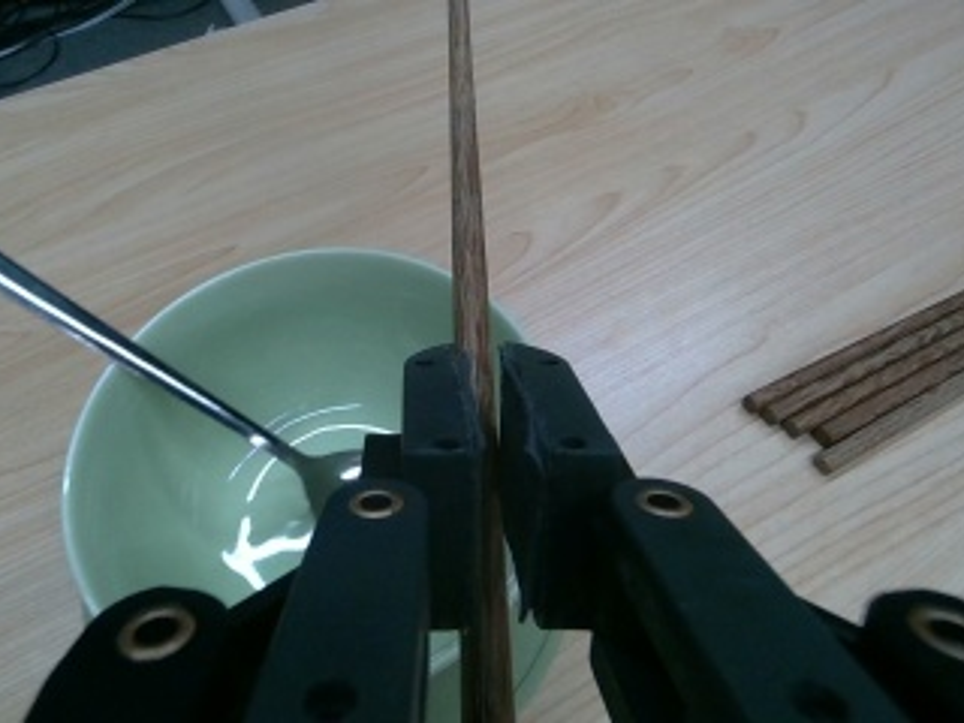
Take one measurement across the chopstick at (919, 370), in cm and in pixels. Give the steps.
True size ≈ 3.7 cm
Edges: (896, 322), (939, 411)
Size in pixels = sqrt((939 - 896)^2 + (411 - 322)^2) = 99 px
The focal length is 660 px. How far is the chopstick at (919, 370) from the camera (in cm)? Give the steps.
Distance from the camera = focal length * true size / size in pixels = 660 * 3.7 / 99 = 24.7 cm
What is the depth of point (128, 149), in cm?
33.3
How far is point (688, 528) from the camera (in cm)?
6.8
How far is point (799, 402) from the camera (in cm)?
23.1
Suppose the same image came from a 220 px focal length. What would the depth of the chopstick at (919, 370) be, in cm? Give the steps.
Distance from the camera = focal length * true size / size in pixels = 220 * 3.7 / 99 = 8.2 cm
